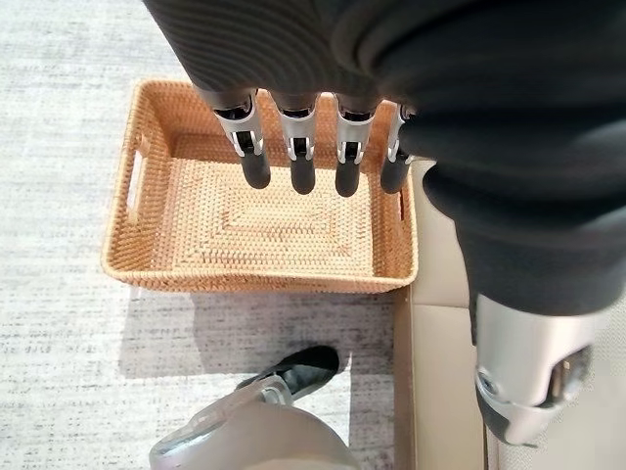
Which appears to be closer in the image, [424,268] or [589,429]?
[589,429]

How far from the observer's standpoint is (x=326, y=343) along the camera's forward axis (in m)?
0.575

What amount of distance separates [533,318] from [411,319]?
0.356 meters

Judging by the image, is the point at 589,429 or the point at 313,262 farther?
the point at 313,262

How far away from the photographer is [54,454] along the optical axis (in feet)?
1.574

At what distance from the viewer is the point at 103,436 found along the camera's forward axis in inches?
19.49

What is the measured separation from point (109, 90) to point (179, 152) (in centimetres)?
32.3

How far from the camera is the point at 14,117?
0.613 m

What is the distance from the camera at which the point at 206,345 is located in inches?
21.61

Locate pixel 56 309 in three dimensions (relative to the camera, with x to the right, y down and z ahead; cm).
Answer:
(-46.8, 10.3, 53.4)

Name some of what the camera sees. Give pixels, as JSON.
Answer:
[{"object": "basket", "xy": [263, 211]}]

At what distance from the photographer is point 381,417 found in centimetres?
55.3

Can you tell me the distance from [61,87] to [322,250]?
67.3cm

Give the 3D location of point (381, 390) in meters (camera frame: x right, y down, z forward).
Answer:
(0.113, 0.258, 0.565)

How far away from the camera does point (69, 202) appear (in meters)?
0.586

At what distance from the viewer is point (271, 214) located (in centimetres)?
50.6

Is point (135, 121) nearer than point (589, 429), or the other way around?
point (589, 429)

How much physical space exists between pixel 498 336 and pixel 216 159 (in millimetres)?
525
